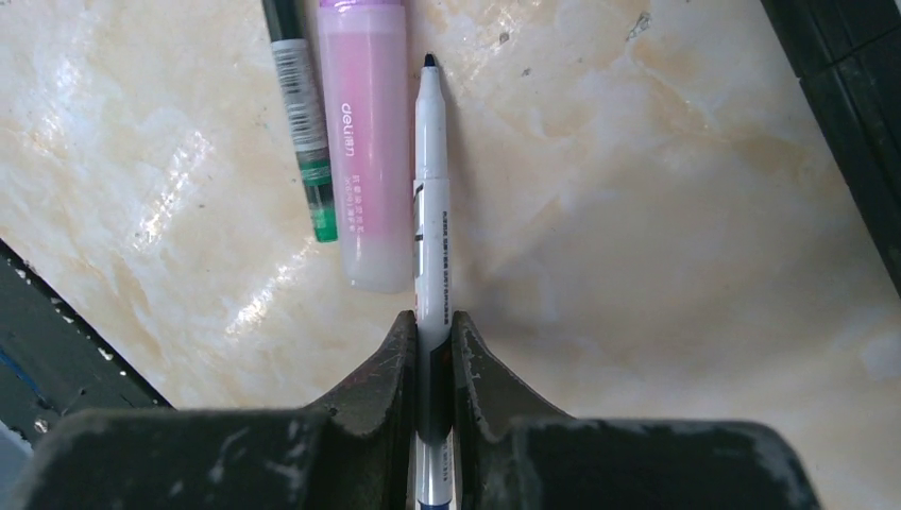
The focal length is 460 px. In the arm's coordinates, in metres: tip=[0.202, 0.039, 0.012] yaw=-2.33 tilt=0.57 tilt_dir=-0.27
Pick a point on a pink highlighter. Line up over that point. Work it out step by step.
Pink highlighter: at (361, 23)
Spot straight below the gripper: (442, 315)
Error right in the image ≈ -0.017 m
Error up in the image ≈ 0.086 m
Image right, in the arm's axes = (cos(yaw), sin(yaw)) = (cos(-2.33), sin(-2.33)) = (-0.688, -0.725)
Image up, in the arm's axes = (-sin(yaw), cos(yaw)) = (0.725, -0.688)
Move = error right × image right + error up × image up = -0.017 × (-0.688, -0.725) + 0.086 × (0.725, -0.688) = (0.074, -0.047) m
Target = tip + move = (0.202, 0.039) + (0.074, -0.047) = (0.276, -0.008) m
Length of the move = √(0.074² + (-0.047)²) = 0.088 m
Lined up before moving (within 0.02 m)? 0.088 ≥ 0.02, so no
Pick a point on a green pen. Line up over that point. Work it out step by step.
Green pen: at (289, 45)
Spot straight below the gripper: (442, 315)
Error right in the image ≈ -0.043 m
Error up in the image ≈ 0.082 m
Image right, in the arm's axes = (cos(yaw), sin(yaw)) = (cos(-2.33), sin(-2.33)) = (-0.688, -0.725)
Image up, in the arm's axes = (-sin(yaw), cos(yaw)) = (0.725, -0.688)
Move = error right × image right + error up × image up = -0.043 × (-0.688, -0.725) + 0.082 × (0.725, -0.688) = (0.089, -0.025) m
Target = tip + move = (0.202, 0.039) + (0.089, -0.025) = (0.291, 0.014) m
Length of the move = √(0.089² + (-0.025)²) = 0.092 m
Lined up before moving (within 0.02 m)? 0.092 ≥ 0.02, so no
